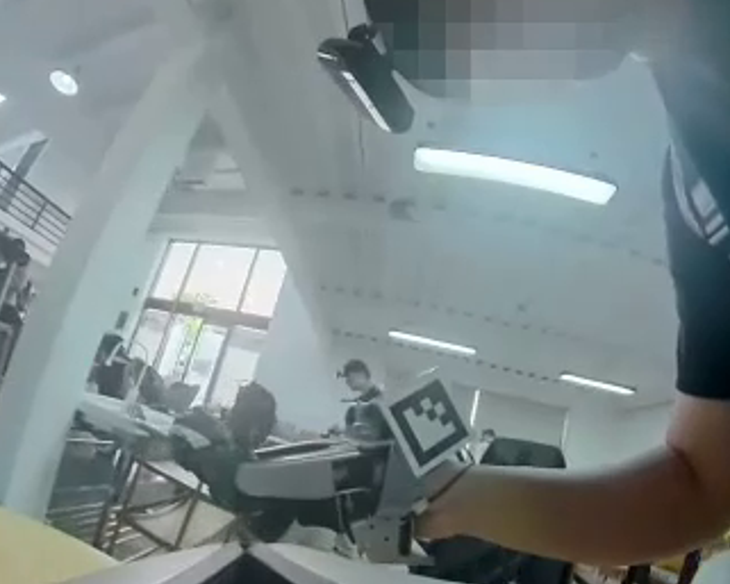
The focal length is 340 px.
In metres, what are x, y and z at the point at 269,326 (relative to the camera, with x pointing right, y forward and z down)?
(-1.668, 5.944, 0.583)

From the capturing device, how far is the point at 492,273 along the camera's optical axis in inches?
141.89

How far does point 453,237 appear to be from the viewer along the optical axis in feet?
10.56

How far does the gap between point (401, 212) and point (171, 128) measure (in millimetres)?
1540

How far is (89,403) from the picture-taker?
955 millimetres

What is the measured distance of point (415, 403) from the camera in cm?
25.4

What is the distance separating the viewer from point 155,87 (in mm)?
1383

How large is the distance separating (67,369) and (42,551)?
97.1 cm

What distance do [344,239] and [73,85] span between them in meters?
4.83

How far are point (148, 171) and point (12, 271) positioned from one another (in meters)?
0.73

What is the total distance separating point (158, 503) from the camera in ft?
3.04

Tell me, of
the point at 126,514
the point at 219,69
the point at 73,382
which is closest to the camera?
the point at 126,514

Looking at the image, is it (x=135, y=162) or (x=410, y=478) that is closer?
(x=410, y=478)

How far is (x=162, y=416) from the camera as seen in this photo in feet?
4.81

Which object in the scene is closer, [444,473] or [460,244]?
[444,473]

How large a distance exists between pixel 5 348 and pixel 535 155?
3.23 meters

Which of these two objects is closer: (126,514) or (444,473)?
(444,473)

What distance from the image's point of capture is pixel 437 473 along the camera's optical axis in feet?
0.79

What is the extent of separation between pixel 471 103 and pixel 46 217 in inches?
285.90

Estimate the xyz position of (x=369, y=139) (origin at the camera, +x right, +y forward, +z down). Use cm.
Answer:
(6.6, 239.4, -103.9)

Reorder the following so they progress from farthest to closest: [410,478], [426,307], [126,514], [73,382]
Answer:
[426,307], [73,382], [126,514], [410,478]

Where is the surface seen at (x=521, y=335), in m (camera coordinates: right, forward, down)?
(2.094, 4.669, 0.510)

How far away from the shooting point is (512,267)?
134.21 inches
